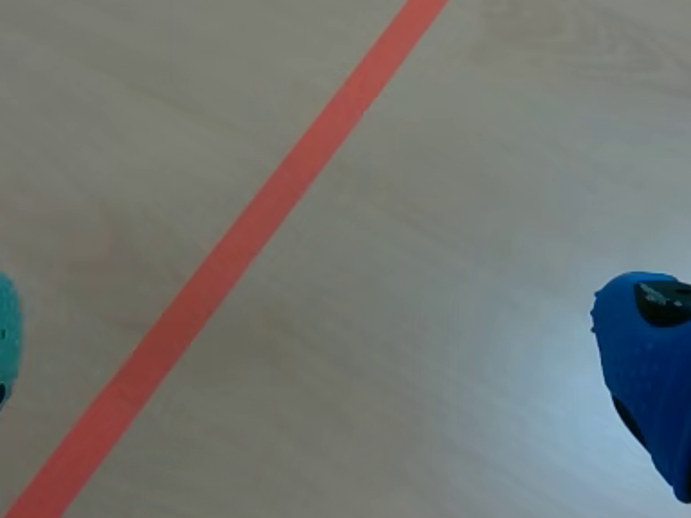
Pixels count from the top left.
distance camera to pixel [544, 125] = 0.359 m.
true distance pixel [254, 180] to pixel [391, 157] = 0.070 m.
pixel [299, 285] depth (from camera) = 0.329 m.
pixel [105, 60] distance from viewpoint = 0.399 m.
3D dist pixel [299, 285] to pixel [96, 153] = 0.134 m.
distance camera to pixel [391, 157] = 0.356 m.
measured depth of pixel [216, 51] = 0.396 m.
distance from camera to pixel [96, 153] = 0.371 m.
